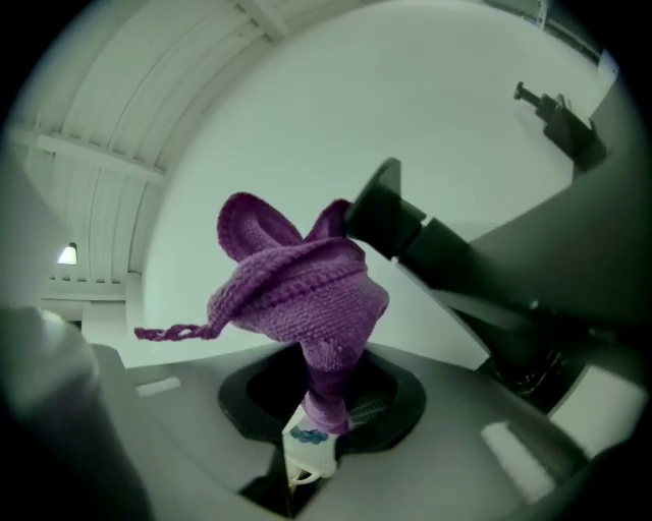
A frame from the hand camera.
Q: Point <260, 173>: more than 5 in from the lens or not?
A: yes
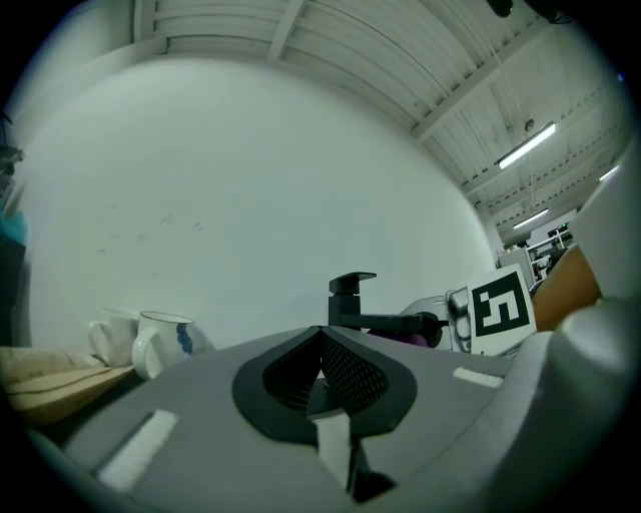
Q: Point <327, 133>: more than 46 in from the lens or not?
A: no
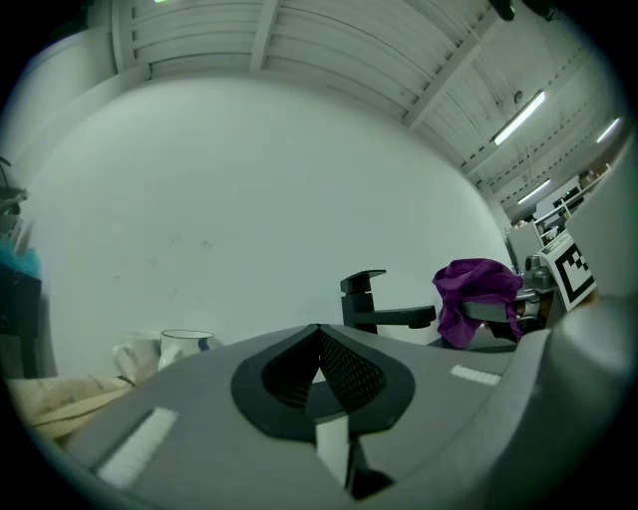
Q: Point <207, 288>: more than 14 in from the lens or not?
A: no
